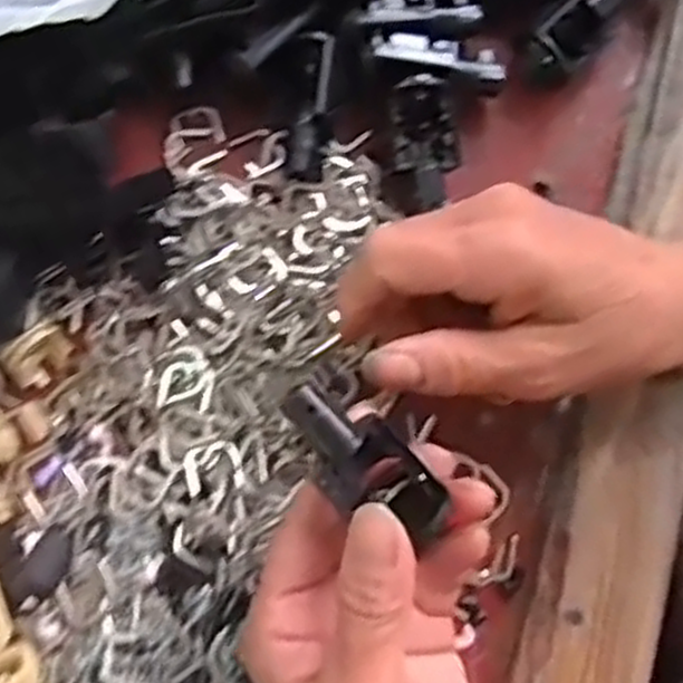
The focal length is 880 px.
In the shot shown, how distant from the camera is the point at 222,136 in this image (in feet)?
1.092

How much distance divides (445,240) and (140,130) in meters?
0.142

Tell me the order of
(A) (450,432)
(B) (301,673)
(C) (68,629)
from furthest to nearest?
(A) (450,432) > (C) (68,629) > (B) (301,673)

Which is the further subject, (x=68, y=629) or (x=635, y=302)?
(x=68, y=629)

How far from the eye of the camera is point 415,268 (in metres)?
0.261

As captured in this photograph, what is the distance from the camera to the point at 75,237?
307mm

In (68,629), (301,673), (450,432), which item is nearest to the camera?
(301,673)

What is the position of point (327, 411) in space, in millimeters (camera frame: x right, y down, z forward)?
(-4, 19, 243)

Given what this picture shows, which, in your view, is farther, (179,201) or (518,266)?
(179,201)

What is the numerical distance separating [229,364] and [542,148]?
0.485 feet

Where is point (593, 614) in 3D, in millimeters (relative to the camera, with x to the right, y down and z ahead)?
(84, 91, 307)

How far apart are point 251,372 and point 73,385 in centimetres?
6.4

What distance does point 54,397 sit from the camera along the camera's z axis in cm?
31.4

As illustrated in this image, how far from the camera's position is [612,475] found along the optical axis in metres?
0.313

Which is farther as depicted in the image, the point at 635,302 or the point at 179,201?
the point at 179,201

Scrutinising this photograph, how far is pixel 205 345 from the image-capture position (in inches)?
12.15

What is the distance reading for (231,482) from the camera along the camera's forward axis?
0.309 metres

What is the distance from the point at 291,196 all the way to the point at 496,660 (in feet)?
0.584

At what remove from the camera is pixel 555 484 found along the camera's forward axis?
32.2cm

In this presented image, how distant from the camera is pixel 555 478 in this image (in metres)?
0.322

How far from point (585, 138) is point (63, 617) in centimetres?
25.8

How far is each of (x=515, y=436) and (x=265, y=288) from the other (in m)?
0.105

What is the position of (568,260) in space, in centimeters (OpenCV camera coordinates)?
(6.6, -2.4, 25.7)
